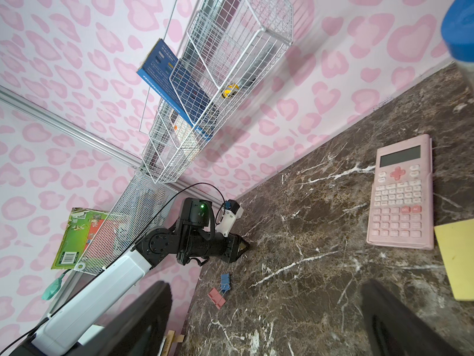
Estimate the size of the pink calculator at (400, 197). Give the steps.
Real size ≈ 16.1 cm
Opposite edges: (400, 142), (400, 246)
Apparent size = 246 − 142 = 104 px
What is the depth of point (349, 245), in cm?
34.1
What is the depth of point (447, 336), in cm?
20.6
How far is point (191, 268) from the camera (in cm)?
87.0
